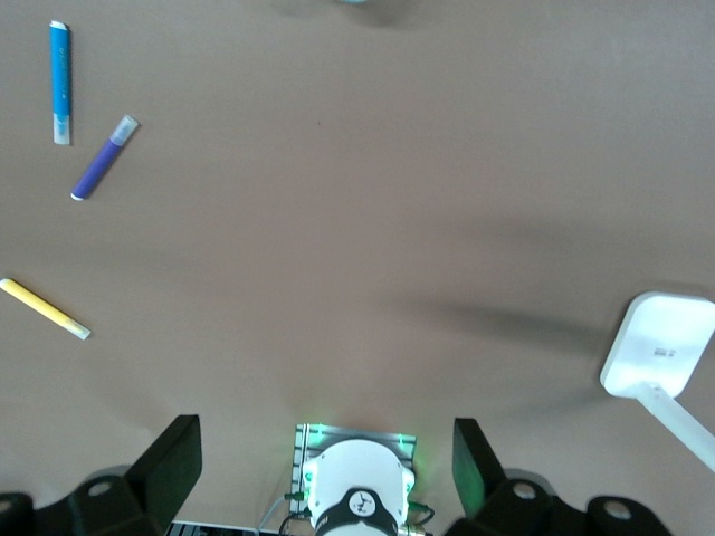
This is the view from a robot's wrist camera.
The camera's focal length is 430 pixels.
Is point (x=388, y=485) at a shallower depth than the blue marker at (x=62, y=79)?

no

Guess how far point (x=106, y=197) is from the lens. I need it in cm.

55.5

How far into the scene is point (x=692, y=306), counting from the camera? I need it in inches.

22.8

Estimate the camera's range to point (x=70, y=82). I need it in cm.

50.2

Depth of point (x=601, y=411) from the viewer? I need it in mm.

670

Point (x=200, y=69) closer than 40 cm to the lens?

no

